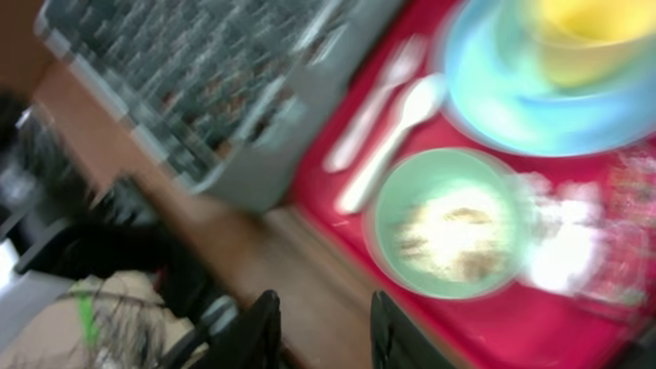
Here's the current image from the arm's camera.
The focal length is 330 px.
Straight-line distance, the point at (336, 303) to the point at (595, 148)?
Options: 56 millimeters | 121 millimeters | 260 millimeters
260 millimeters
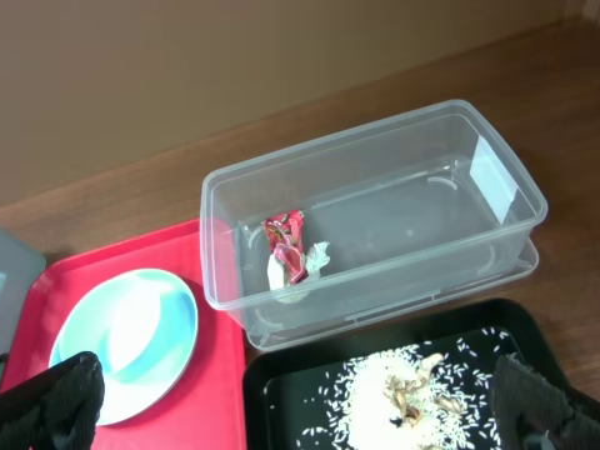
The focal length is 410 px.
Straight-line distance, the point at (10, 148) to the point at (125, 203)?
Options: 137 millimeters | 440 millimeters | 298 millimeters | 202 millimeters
202 millimeters
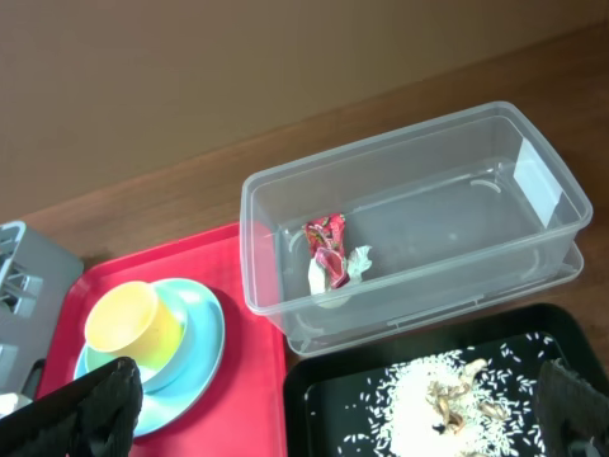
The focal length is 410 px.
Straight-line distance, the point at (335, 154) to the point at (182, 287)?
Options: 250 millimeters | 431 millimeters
250 millimeters
